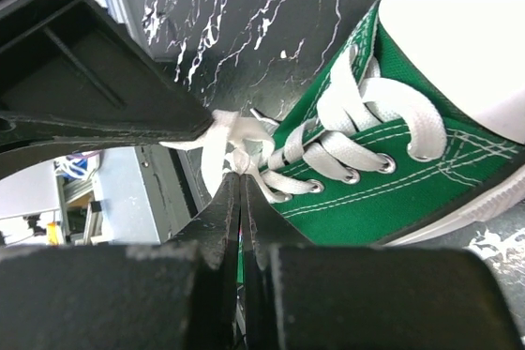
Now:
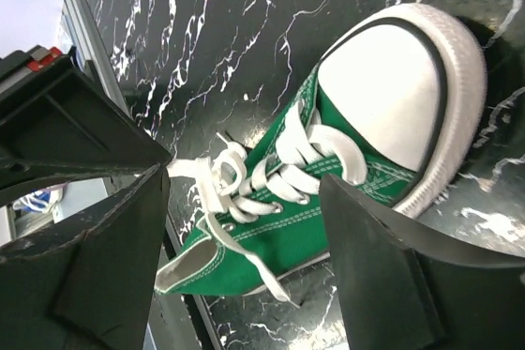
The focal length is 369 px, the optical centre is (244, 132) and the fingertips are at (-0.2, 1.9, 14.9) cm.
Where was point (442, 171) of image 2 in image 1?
out of view
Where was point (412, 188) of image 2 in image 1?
[513, 170]
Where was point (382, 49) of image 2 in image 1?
out of view
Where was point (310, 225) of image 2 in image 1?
[358, 210]
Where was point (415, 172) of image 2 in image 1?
[521, 144]
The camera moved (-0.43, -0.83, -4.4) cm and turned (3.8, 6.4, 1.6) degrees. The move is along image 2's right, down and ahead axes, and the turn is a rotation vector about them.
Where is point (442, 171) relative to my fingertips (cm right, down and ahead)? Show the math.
Match in image 1: out of view, so can't triangulate
Estimated depth: about 16.1 cm
Right of the camera: about 8.8 cm
Down from the camera: about 1.7 cm
Offset = (right, down, depth) - fingertips = (8.8, 1.7, 16.1) - (-0.2, 1.9, 14.9) = (9.0, -0.2, 1.2) cm
If I closed now, would that point be between the fingertips? no
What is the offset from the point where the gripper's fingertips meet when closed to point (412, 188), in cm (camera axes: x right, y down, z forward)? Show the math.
Match in image 1: (513, 170)
Lens distortion: small
Corrected for the turn = (513, 170) rotated by (-3.8, -6.4, -1.6) degrees = (457, 185)
Parallax in x = 457 - 412 = 45 px
Pixels from centre = 457 - 244 = 213 px
Depth = (focal length * move right - pixels from centre * move ahead) / parallax = (369 * (-0.43) - 213 * (-4.4)) / 45 = (-158.67 - (-937.2)) / 45 = 778.53 / 45 = 17.3 cm
Right of the camera = (x - centre x) * depth / focal length = (412 - 244) * 17.3 / 369 = 7.9 cm
Down from the camera = (y - centre y) * depth / focal length = (188 - 132) * 17.3 / 369 = 2.6 cm
Offset = (right, down, depth) - fingertips = (7.9, 2.6, 17.3) - (-0.2, 1.9, 14.9) = (8.1, 0.7, 2.4) cm
If I closed now, would that point be between the fingertips? no
